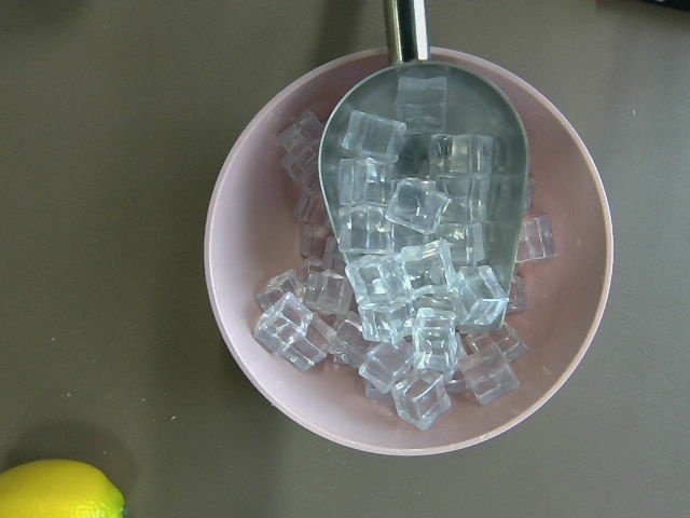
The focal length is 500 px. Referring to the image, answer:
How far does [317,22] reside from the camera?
332 mm

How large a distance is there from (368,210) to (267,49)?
0.508 ft

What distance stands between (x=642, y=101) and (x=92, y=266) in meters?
0.39

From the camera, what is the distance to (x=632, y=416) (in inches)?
13.64

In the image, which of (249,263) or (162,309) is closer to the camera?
(249,263)

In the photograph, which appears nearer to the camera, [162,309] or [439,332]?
[439,332]

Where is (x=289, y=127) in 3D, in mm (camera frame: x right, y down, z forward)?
(-31, -70, 268)

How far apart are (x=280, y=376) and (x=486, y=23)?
26.3 cm

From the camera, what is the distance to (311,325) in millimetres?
275

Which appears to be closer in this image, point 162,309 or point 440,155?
point 440,155

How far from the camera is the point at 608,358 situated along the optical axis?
0.34 m

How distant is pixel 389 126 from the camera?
0.810 ft

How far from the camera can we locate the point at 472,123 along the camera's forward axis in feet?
0.79

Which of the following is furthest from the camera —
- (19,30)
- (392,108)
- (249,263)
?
(19,30)

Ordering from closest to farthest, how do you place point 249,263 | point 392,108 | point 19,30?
1. point 392,108
2. point 249,263
3. point 19,30

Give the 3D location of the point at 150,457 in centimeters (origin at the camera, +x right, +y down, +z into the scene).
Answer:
(-13.6, 13.9, 34.6)

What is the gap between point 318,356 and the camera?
0.28 metres

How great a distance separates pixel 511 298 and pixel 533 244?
0.04 meters

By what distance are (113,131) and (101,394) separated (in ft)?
0.59

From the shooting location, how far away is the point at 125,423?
0.34 metres

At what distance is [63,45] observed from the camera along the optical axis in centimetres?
33.2

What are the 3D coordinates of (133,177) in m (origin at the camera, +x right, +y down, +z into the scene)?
(-0.144, -0.054, 0.337)

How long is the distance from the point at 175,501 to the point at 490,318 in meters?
0.26
